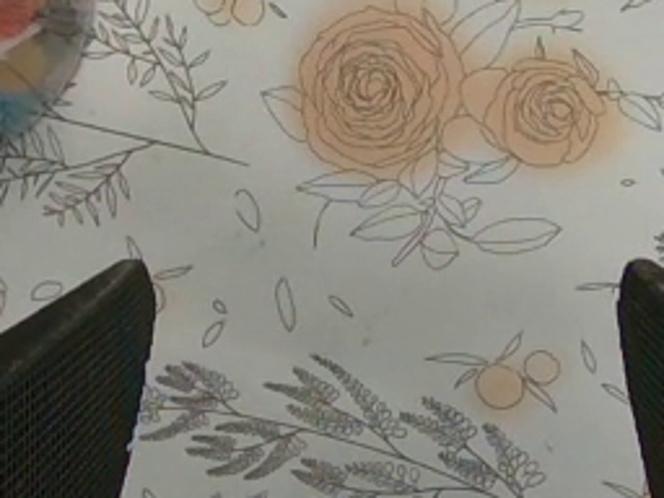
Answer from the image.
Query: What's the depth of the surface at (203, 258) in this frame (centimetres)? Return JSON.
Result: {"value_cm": 25.5}
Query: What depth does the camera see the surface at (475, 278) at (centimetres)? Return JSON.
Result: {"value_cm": 24.6}
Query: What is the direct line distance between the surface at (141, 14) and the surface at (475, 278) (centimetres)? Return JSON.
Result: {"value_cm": 10.6}
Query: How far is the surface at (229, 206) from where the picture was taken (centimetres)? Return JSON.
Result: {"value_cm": 25.4}
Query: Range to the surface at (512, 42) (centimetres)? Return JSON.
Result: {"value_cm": 24.2}
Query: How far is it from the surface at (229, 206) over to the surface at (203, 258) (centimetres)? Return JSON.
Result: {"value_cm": 1.4}
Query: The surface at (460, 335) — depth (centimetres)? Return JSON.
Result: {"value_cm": 24.8}
